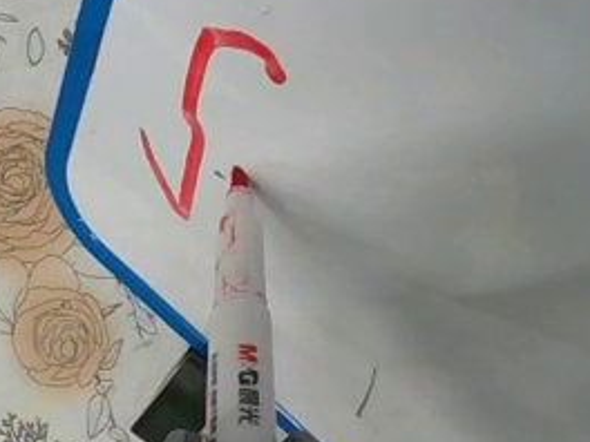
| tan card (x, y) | Not found |
| the spot at (x=25, y=333) observed depth (inches) | 9.9 |
| white red-tipped marker (x, y) | (x=242, y=324) |
